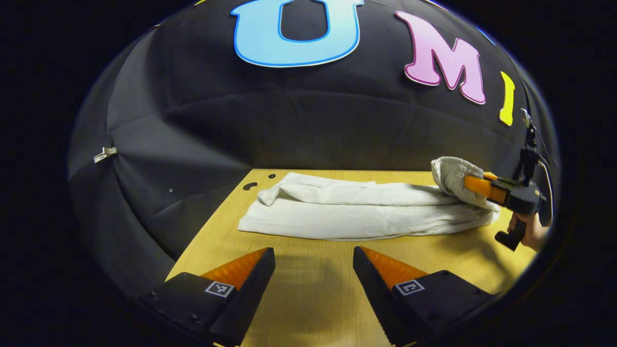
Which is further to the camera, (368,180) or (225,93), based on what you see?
(368,180)

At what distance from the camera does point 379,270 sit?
9.9cm

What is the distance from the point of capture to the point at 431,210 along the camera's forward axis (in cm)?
33.1

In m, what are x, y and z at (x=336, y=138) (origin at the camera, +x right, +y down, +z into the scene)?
(0.078, -0.110, 0.447)

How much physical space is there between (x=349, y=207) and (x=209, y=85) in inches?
19.85

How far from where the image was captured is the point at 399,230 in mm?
301

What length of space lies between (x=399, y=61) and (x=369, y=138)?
0.265 meters

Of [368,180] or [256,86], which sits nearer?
[256,86]

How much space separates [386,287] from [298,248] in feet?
0.785

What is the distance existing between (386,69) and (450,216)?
0.441 m

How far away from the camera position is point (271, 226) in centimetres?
33.0

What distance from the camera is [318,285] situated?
8.43 inches

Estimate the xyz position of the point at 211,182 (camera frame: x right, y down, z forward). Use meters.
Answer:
(-0.369, 0.036, 0.546)

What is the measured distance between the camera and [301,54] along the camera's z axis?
0.267 meters

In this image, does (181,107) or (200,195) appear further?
(200,195)

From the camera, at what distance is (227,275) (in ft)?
0.293

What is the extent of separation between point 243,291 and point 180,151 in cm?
56.9

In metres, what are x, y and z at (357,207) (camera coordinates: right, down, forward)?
(0.114, 0.089, 0.365)

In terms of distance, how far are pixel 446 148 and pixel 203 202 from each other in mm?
922

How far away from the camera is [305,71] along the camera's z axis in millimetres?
307

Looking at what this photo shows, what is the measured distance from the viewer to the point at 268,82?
1.071 feet
